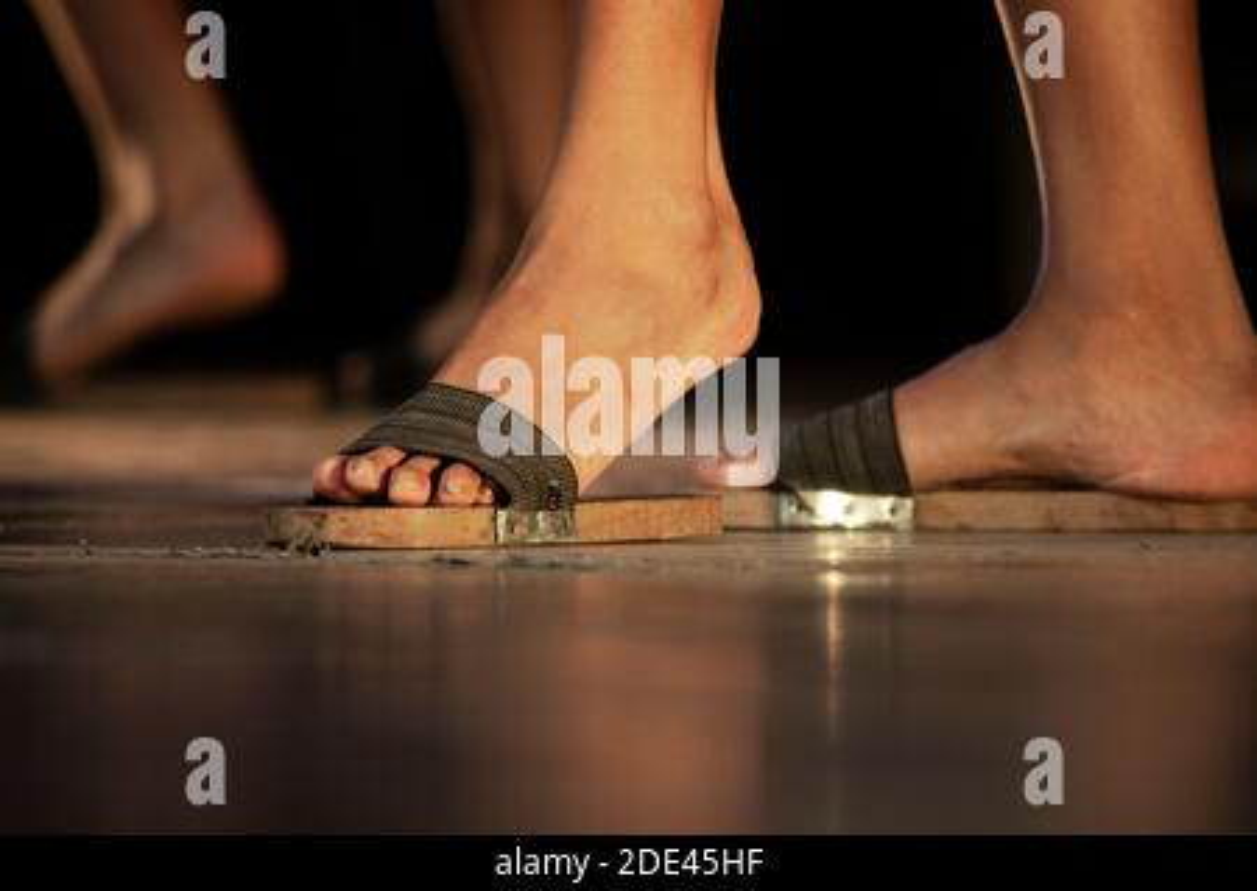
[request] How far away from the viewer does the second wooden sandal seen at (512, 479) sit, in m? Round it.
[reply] 2.32 meters.
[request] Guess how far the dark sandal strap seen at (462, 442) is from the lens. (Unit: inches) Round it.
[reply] 92 inches.
